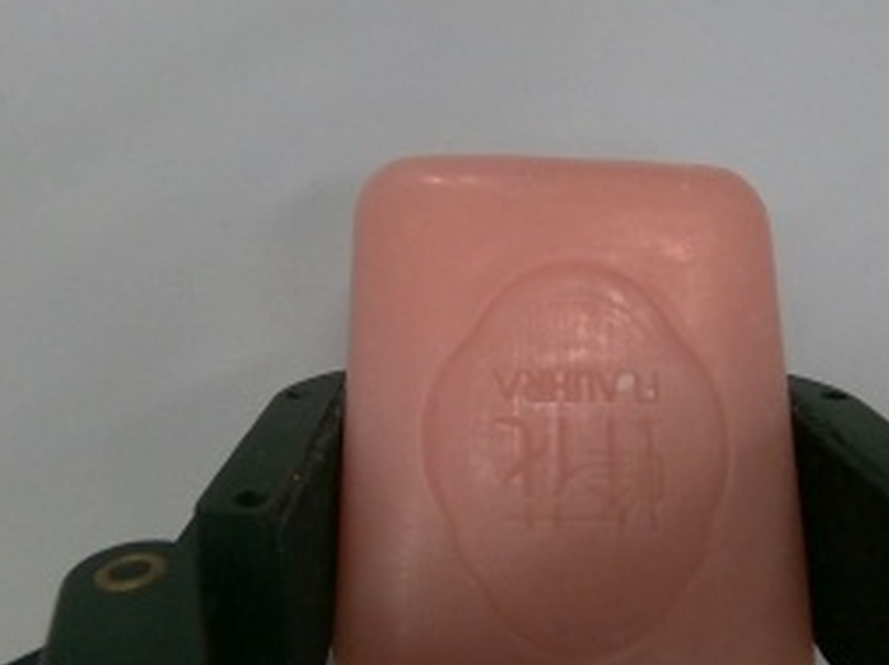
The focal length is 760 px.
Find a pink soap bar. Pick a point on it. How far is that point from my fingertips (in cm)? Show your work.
Where the fingertips would meet: pixel (541, 435), depth ≈ 11.4 cm
Pink soap bar: pixel (575, 663), depth ≈ 7.4 cm
Ahead = object depth − fingertip depth = 7.4 − 11.4 = -4.0 cm
Right of the fingertips ≈ 0.0 cm
Down from the fingertips ≈ 1.9 cm
Distance = √(ahead² + right² + down²) = √((-4.0)² + 0.0² + 1.9²) = 4.4 cm
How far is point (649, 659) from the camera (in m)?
0.074
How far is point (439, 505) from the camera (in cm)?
7.6
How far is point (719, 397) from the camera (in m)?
0.080
